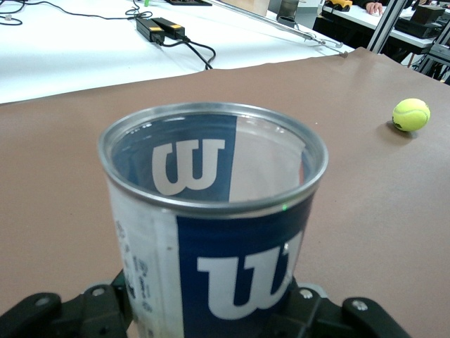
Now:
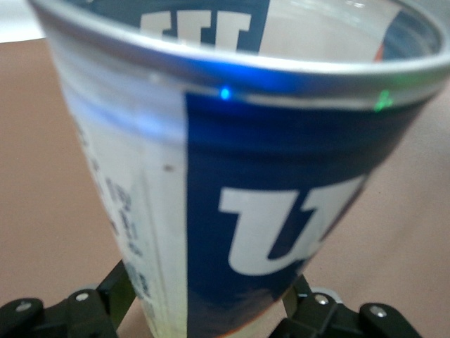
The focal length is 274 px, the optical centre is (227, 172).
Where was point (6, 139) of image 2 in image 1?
[18, 205]
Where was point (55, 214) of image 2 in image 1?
[63, 287]
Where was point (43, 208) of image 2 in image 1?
[52, 281]
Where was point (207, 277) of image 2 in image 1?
moved
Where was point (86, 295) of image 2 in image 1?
on the gripper
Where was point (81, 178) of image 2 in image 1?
[89, 247]
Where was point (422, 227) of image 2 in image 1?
[417, 292]
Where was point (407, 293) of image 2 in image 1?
out of view
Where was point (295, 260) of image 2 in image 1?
on the gripper
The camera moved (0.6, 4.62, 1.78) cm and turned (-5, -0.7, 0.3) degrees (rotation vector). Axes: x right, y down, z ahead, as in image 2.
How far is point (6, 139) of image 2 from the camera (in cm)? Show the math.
Same point in image 1: (18, 205)
Lens distortion: small
With the camera's turn undone = (18, 205) rotated by (5, 0.7, -0.3) degrees = (25, 182)
Shift in y = 182 - 139 = 43 px
Pixels from centre = 182 - 172 = 10 px
Depth = (focal length × move down - pixels from centre × move ahead) / shift = (274 × 4.62 - 10 × 1.78) / 43 = (1265.88 - 17.8) / 43 = 1248.08 / 43 = 29.0 cm
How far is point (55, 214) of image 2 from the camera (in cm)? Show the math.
Same point in image 1: (63, 287)
Lens distortion: small
With the camera's turn undone = (63, 287) rotated by (5, 0.7, -0.3) degrees = (73, 260)
Shift in y = 260 - 214 = 46 px
Pixels from centre = 260 - 172 = 88 px
Depth = (focal length × move down - pixels from centre × move ahead) / shift = (274 × 4.62 - 88 × 1.78) / 46 = (1265.88 - 156.64) / 46 = 1109.24 / 46 = 24.1 cm
